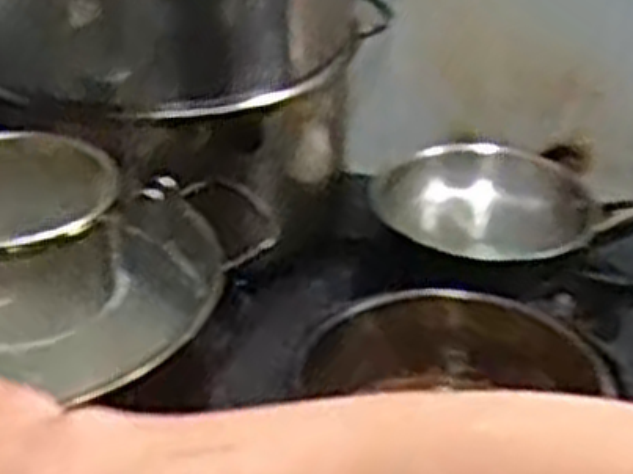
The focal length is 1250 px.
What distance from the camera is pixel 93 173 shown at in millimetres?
879

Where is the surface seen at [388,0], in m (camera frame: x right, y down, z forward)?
(0.066, -0.217, 1.139)

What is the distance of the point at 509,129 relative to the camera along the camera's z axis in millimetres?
1209

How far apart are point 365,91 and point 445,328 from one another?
43.0 cm

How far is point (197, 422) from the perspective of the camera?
42.7 centimetres

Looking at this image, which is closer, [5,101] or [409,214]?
[5,101]

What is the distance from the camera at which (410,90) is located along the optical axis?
1.21 metres

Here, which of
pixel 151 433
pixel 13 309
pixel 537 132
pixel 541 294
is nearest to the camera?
pixel 151 433

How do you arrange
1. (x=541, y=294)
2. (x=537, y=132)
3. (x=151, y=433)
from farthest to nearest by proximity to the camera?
(x=537, y=132) > (x=541, y=294) > (x=151, y=433)

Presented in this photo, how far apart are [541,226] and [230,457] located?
741 mm

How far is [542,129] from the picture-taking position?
3.939 feet

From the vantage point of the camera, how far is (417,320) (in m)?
0.86

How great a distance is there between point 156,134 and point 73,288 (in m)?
0.12

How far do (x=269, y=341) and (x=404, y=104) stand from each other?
32.6 centimetres

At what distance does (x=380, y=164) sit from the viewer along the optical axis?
1.28 m

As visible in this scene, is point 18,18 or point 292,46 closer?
point 18,18

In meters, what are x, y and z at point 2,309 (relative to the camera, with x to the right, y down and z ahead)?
(-0.207, 0.048, 0.852)

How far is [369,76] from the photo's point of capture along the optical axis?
121.1 cm

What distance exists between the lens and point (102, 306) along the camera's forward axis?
866 millimetres

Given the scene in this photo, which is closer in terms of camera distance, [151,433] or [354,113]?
[151,433]

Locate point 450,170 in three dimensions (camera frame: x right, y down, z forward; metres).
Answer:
(0.121, -0.060, 1.123)

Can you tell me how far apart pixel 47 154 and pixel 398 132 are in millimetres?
435

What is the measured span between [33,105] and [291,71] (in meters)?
0.21
